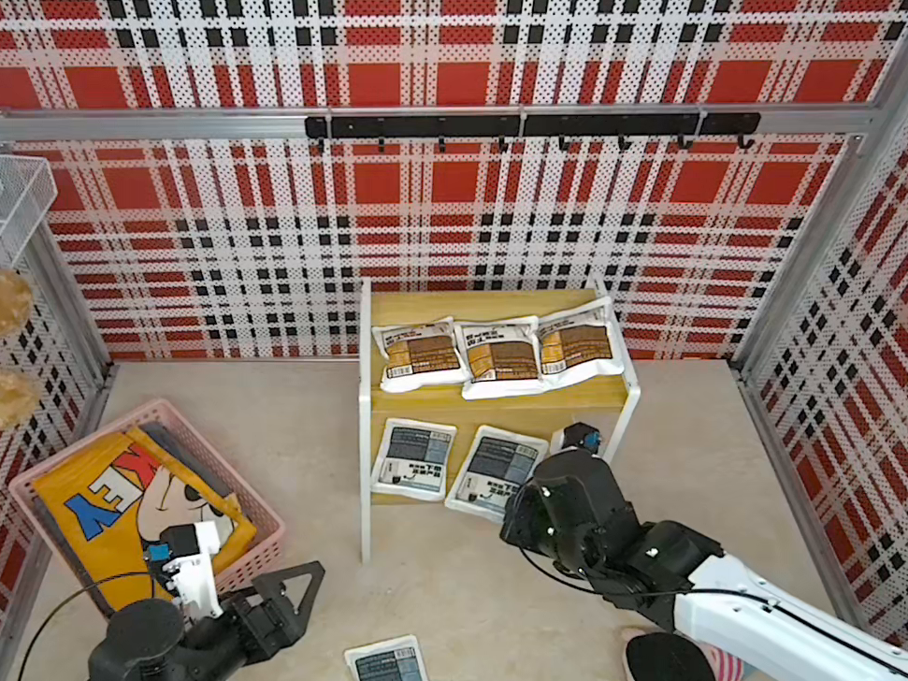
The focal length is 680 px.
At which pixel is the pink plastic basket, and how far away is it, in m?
(160, 418), 1.089 m
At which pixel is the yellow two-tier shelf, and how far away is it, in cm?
(464, 385), 73.0 cm
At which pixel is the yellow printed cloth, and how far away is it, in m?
(105, 505), 0.953 m
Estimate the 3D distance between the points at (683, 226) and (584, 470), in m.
0.659
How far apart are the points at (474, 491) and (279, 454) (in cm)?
38.8
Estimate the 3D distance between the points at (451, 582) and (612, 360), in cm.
41.1
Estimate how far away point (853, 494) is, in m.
1.007
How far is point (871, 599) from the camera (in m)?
0.975
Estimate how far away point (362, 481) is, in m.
0.819
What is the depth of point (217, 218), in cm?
105.9
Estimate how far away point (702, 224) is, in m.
1.078
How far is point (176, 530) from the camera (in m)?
0.635
